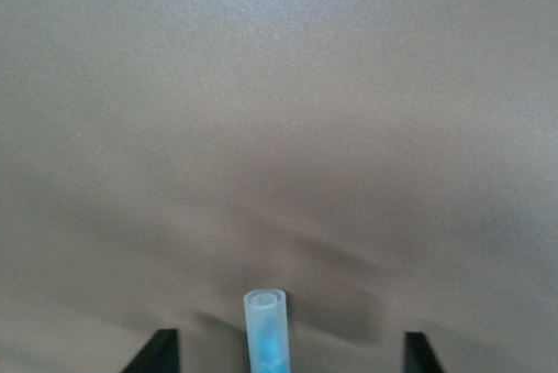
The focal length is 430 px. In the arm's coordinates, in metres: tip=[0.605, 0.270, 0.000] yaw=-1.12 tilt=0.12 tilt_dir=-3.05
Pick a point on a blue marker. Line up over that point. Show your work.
Blue marker: pixel (268, 338)
Where the gripper would land: (296, 341)
Error right in the picture ≈ -0.009 m
Error up in the picture ≈ 0.006 m
Picture right, in the arm's axes = (cos(yaw), sin(yaw)) = (cos(-1.12), sin(-1.12)) = (0.436, -0.900)
Picture up, in the arm's axes = (-sin(yaw), cos(yaw)) = (0.900, 0.436)
Move = error right · picture right + error up · picture up = -0.009 · (0.436, -0.900) + 0.006 · (0.900, 0.436) = (0.001, 0.011) m
New position = tip + move = (0.605, 0.270) + (0.001, 0.011) = (0.606, 0.281) m
Distance to move = √(0.001² + 0.011²) = 0.011 m
Lined up before moving (within 0.02 m)? 0.011 < 0.02, so yes
